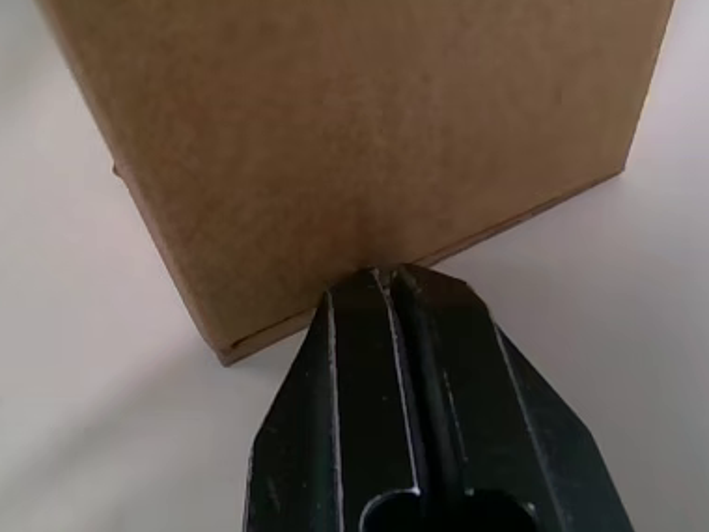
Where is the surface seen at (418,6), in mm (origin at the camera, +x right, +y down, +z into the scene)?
(7, -27, 77)

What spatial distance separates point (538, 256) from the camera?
0.367ft

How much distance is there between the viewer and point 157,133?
0.069m

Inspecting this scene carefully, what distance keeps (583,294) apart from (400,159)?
0.037 metres

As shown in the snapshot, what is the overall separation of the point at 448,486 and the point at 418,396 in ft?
0.037

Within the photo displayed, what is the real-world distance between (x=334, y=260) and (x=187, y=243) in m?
0.022

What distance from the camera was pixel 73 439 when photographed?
101 millimetres

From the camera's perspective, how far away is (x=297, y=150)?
0.079 meters

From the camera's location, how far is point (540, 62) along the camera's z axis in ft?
0.303

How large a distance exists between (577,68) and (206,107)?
52 millimetres

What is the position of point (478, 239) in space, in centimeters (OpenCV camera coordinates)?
(1.9, -0.4, 11.2)

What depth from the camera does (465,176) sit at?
0.099m

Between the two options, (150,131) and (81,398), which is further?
(81,398)

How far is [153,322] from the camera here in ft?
0.367

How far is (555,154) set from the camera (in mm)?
108

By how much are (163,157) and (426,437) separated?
37 millimetres

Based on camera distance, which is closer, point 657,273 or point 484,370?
point 484,370

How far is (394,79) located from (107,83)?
0.032m

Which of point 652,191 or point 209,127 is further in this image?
point 652,191

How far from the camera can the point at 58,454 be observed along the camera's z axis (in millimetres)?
100

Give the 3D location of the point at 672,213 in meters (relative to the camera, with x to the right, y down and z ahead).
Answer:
(0.050, -0.008, 0.116)
